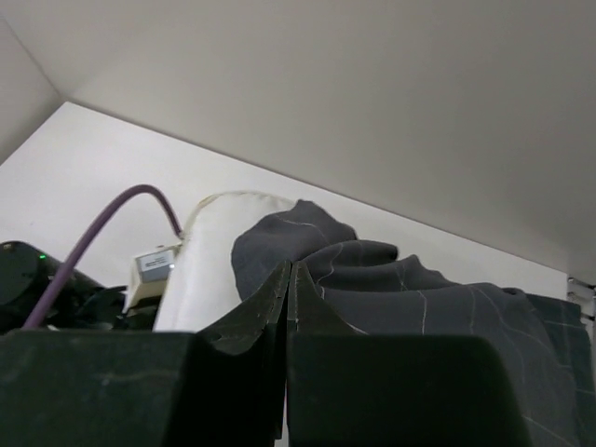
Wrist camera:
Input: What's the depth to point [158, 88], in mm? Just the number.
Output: 663
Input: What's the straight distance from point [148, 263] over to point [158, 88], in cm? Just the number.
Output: 44.8
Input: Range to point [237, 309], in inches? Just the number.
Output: 3.7
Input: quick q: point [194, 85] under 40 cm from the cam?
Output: no
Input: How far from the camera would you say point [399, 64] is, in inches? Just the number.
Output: 16.9
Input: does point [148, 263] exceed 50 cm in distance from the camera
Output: no
